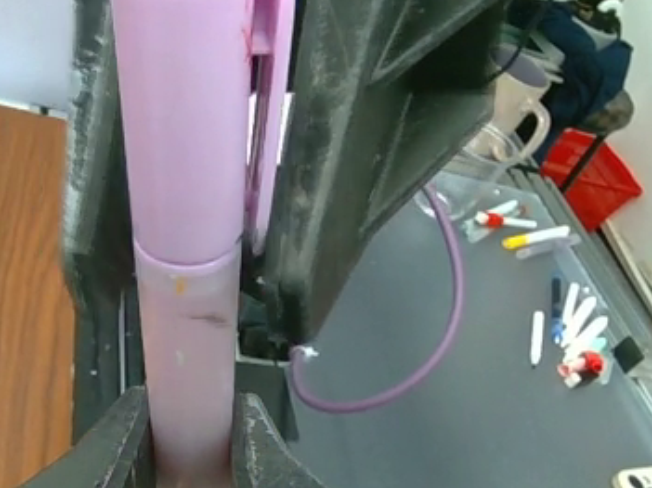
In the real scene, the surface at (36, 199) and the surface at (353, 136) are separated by 54.7 cm, point to point.
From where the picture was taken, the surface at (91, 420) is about 45.9 cm away.
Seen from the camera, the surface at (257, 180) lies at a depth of 9.5 cm.
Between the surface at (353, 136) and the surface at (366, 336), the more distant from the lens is the surface at (366, 336).
